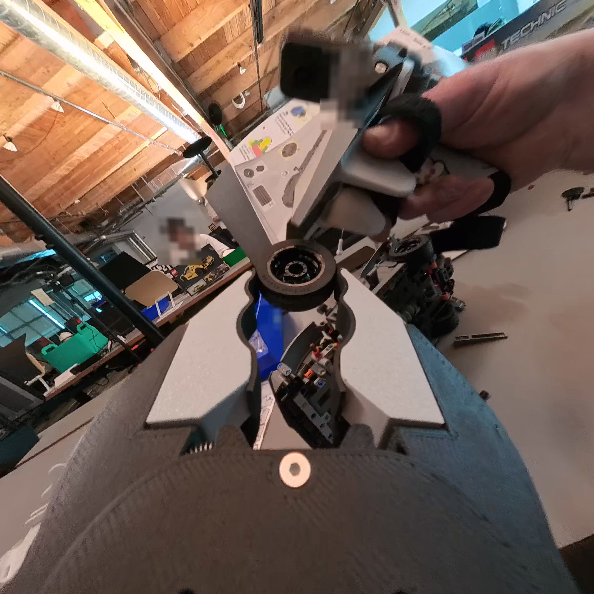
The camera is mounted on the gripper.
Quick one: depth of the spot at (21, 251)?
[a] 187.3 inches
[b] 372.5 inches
a

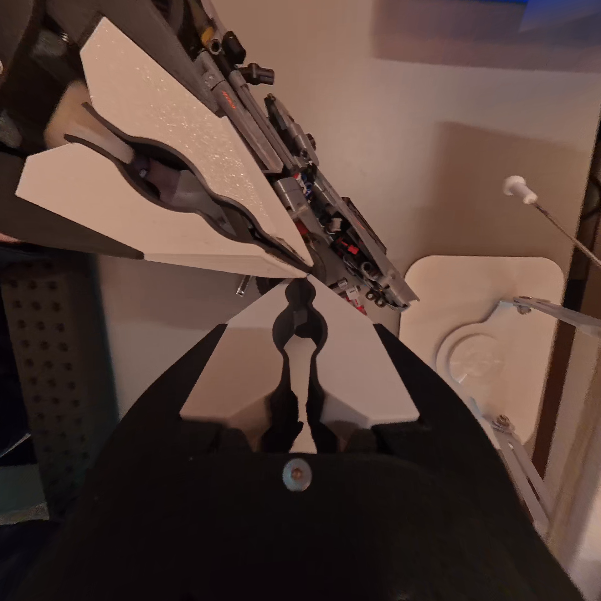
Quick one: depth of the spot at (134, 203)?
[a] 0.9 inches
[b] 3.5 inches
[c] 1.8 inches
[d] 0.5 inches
b

